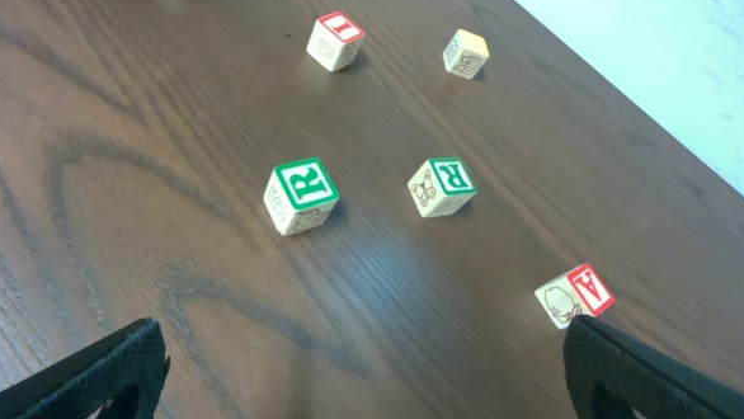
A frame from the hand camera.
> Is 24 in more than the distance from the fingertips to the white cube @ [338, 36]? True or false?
True
